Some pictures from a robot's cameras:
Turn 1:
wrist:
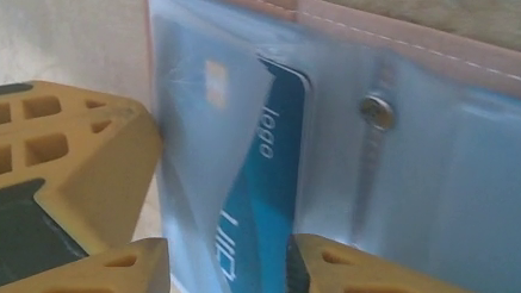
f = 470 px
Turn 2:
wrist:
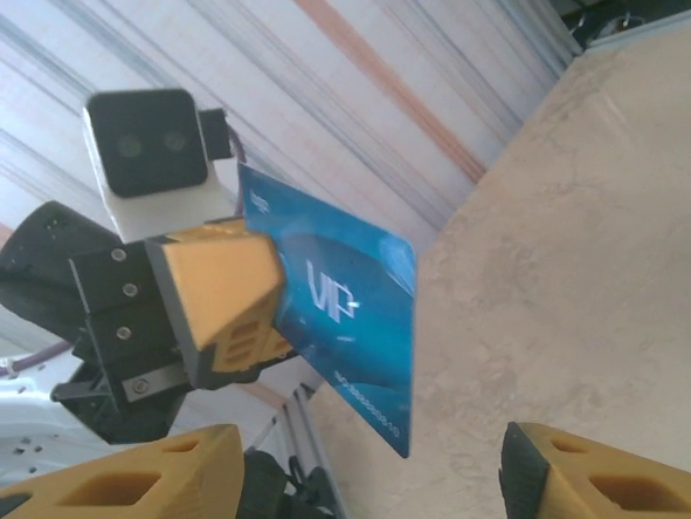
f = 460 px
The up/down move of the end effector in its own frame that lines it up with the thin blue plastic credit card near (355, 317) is 1.6cm up.
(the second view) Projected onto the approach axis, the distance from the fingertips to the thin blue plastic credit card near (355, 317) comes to 2.3cm.
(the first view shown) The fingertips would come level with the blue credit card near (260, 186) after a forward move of 1.9cm.
